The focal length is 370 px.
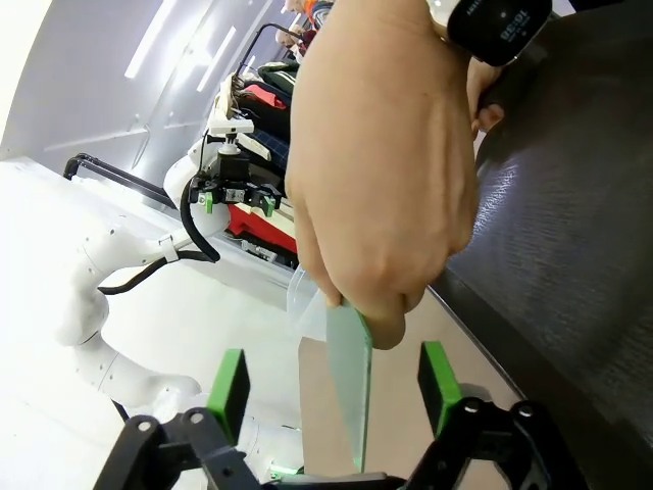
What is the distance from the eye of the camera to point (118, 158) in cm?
320.9

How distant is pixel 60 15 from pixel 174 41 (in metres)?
1.842

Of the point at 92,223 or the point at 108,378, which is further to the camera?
the point at 92,223

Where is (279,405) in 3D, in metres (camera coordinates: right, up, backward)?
(-0.260, -0.838, -1.891)

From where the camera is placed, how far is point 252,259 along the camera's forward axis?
2.175 meters

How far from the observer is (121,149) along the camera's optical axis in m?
3.183

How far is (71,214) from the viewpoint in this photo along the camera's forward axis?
156.5 centimetres

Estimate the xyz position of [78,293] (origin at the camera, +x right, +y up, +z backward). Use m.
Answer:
(-0.524, -0.087, -0.652)

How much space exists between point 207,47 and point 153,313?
3615mm

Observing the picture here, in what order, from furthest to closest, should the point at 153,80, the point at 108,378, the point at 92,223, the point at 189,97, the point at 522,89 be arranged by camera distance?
1. the point at 189,97
2. the point at 153,80
3. the point at 92,223
4. the point at 108,378
5. the point at 522,89

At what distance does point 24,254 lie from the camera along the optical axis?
4.707 feet

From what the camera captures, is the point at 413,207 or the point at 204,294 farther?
the point at 204,294

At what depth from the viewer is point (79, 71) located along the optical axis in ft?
6.123

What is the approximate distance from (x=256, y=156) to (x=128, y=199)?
94.5 centimetres

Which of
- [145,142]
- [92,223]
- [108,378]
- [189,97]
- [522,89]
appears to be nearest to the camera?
[522,89]

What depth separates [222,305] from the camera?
183.0cm

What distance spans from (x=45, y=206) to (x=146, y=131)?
235.8 centimetres

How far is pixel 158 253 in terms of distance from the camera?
752mm

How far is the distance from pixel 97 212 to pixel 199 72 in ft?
10.751

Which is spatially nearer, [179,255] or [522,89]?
[522,89]

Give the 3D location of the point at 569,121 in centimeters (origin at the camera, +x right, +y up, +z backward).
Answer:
(17.8, 9.6, -21.7)

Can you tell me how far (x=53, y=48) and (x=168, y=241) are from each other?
6.028 feet

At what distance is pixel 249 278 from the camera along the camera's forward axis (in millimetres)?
1999
